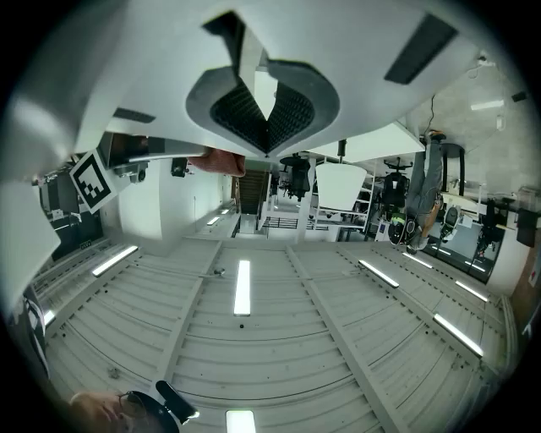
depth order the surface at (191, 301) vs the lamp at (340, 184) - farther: The surface at (191, 301).
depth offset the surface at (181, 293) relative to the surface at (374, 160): -0.60 metres.
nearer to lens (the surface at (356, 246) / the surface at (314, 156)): The surface at (314, 156).
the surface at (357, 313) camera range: 1.67 metres.
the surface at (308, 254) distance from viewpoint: 3.75 metres.
